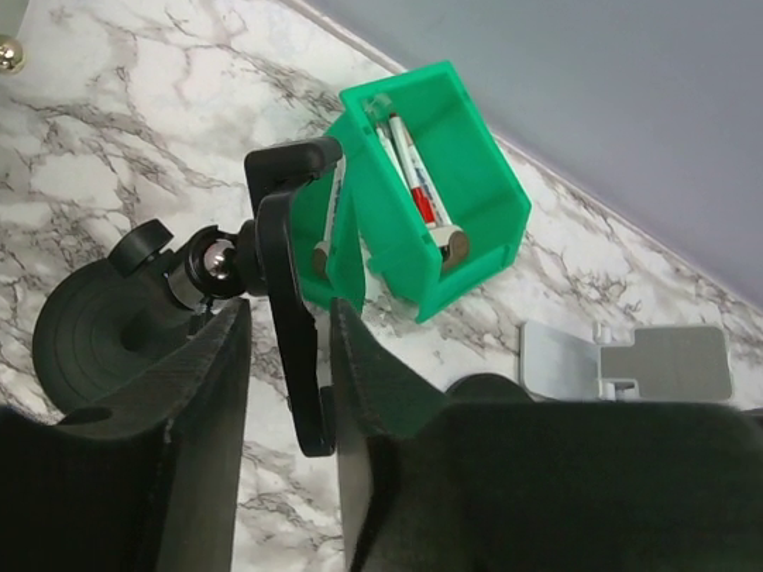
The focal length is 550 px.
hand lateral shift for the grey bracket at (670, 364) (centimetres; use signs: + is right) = 29.5
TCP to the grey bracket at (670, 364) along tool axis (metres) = 0.127
